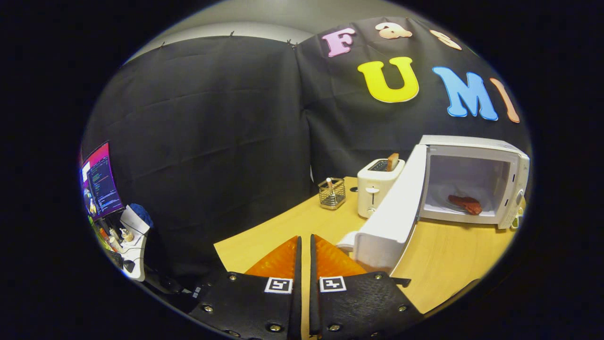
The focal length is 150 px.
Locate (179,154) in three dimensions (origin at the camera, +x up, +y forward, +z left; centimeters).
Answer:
(12.0, 54.0, 60.3)

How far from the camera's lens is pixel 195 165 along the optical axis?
60.5cm

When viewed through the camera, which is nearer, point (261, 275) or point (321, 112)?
point (261, 275)

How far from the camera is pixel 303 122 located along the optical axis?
921 millimetres

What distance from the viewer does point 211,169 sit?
0.66 meters

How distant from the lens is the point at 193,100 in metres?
0.51

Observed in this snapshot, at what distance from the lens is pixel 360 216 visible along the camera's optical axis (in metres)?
0.46

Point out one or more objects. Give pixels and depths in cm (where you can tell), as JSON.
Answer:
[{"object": "basket", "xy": [331, 193], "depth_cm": 54.5}, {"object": "smooth wood-grain table", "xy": [453, 255]}]

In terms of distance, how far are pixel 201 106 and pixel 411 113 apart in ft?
3.28

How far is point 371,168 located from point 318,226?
265 millimetres

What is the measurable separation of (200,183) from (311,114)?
0.79 meters

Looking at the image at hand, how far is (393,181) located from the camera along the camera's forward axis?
0.34 m

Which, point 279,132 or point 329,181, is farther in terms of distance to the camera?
point 279,132

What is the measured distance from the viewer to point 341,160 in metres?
0.89

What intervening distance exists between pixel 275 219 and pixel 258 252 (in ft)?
0.61

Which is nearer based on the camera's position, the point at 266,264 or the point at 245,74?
the point at 266,264

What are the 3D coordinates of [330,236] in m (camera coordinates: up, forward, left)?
(-0.190, 0.394, -0.065)

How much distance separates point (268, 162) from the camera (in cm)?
83.7
